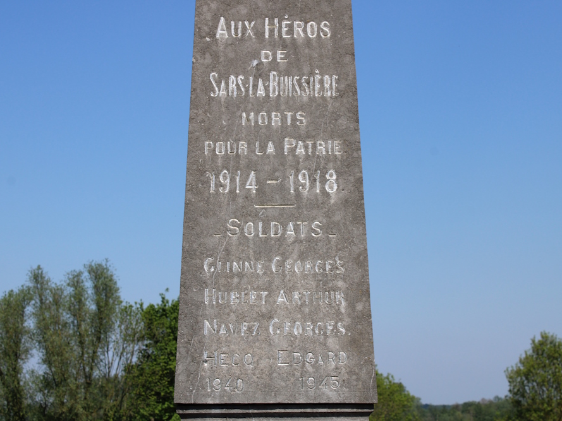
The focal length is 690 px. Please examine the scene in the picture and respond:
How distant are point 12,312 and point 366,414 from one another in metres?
39.1

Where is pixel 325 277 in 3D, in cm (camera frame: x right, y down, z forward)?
(43, 65, 671)

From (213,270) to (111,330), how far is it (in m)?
38.8

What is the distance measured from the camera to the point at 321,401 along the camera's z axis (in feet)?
21.1

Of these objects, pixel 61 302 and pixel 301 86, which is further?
pixel 61 302

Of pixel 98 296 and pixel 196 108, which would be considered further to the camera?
pixel 98 296

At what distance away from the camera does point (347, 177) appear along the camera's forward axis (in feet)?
22.7

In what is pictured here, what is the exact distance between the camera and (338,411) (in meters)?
6.45

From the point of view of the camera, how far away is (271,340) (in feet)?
21.5

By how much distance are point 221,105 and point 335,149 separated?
1278 millimetres

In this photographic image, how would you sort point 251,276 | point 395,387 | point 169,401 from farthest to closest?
point 395,387
point 169,401
point 251,276

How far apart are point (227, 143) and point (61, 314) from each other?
38.7m

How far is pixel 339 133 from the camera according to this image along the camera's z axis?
7.05 meters

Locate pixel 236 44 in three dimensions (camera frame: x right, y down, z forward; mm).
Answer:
(-479, -1774, 7314)

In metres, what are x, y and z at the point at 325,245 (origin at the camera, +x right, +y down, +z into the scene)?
(0.44, 0.35, 6.77)

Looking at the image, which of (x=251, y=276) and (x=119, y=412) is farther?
(x=119, y=412)

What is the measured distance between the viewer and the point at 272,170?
22.7 feet

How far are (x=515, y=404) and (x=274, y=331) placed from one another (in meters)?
41.4

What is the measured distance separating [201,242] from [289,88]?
6.14 ft

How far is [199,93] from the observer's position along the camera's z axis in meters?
7.16

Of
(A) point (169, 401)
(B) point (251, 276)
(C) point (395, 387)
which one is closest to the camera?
(B) point (251, 276)

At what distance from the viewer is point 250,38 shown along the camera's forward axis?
733 centimetres

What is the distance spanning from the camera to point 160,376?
137 feet
